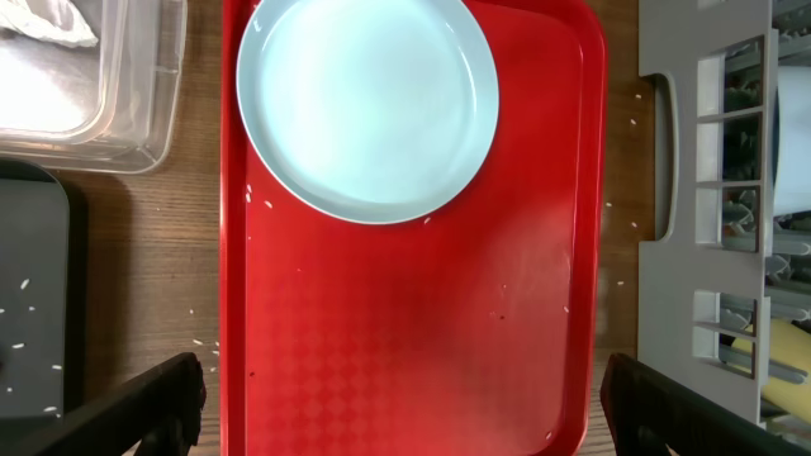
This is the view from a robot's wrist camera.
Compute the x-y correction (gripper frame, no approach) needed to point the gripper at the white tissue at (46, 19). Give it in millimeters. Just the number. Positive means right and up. -200, 77
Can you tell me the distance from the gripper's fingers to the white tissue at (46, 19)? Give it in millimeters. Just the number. 283
